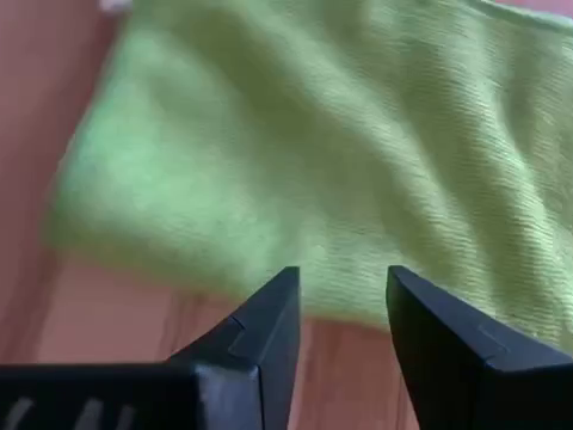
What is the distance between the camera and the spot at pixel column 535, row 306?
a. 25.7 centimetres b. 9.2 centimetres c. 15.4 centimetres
c
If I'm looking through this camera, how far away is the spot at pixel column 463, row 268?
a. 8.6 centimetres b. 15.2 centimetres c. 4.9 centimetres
b
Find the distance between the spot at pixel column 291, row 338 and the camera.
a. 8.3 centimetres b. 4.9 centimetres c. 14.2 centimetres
a
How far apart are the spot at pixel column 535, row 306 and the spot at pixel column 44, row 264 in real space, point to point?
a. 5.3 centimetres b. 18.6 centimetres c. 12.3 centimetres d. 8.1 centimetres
b
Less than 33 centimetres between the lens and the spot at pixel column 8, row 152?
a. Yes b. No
a
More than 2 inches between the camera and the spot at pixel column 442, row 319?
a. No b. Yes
b
